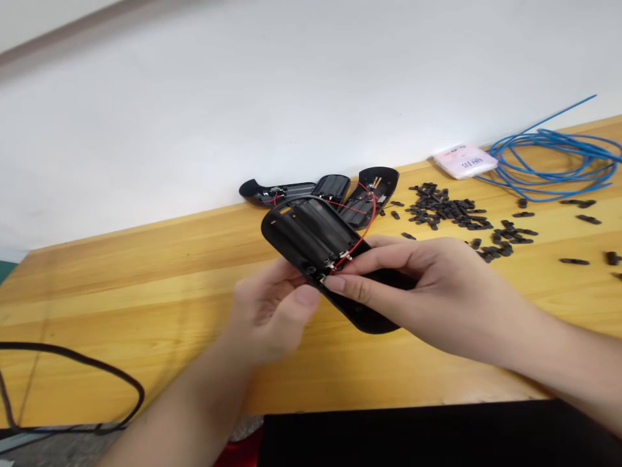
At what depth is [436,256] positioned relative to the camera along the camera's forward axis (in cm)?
12.4

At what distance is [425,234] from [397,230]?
37 millimetres

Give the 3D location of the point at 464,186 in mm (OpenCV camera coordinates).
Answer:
(232, -94, 319)

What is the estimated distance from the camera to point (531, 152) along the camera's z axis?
1.130 ft

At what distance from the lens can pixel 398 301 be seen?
0.121 m

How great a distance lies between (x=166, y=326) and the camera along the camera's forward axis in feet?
0.950

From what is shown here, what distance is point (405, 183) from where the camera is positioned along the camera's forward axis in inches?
13.84

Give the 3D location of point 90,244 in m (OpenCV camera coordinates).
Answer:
(-0.455, 0.029, 0.415)

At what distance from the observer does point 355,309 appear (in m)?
0.146

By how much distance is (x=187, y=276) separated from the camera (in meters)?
0.338

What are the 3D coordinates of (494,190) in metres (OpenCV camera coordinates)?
(0.263, -0.081, 0.305)

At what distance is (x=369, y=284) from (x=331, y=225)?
2.30 inches

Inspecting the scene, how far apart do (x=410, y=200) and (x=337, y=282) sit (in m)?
0.250

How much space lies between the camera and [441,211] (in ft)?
0.984

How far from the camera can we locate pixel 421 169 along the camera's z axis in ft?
1.195
